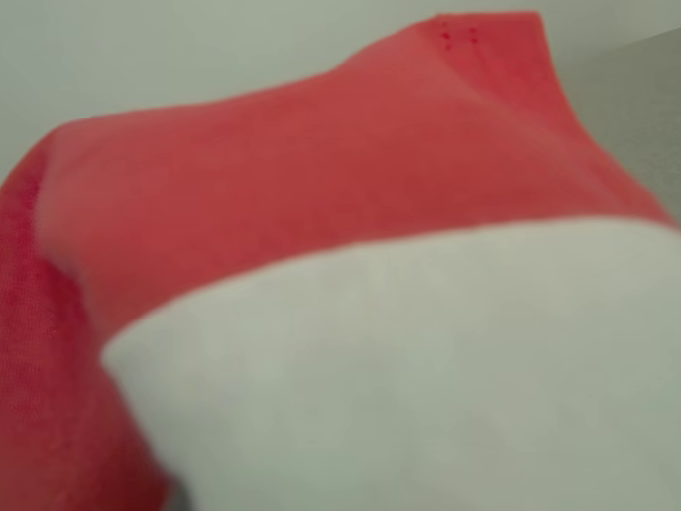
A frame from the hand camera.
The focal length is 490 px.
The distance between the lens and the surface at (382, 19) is 600 mm.
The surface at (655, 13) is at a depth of 840 mm.
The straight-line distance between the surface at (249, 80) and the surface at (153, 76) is 108 mm.
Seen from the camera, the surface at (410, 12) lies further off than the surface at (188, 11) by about 126 mm.
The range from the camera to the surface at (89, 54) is 464 mm.
